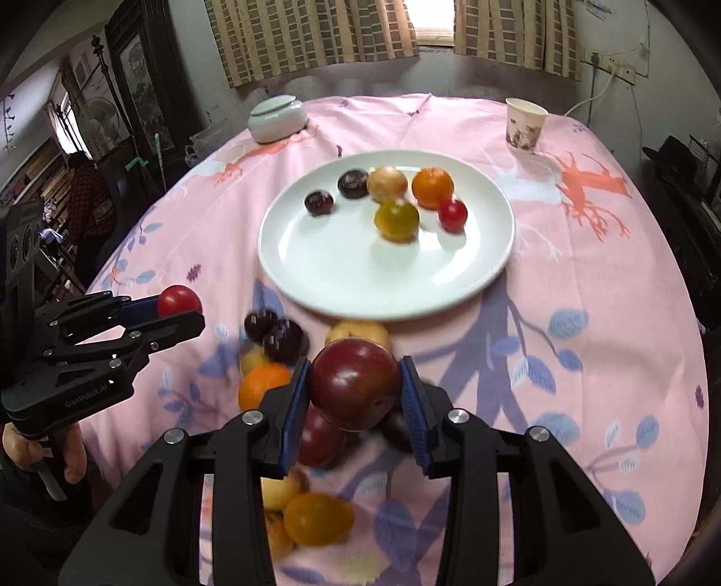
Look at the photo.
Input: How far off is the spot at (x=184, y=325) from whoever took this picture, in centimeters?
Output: 14.4
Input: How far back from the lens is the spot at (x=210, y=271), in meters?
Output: 0.298
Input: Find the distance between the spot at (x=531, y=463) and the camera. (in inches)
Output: 2.1
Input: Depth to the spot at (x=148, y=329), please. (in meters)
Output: 0.124
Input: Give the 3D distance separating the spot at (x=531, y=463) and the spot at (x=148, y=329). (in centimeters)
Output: 18.1
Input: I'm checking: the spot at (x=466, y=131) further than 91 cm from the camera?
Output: No.
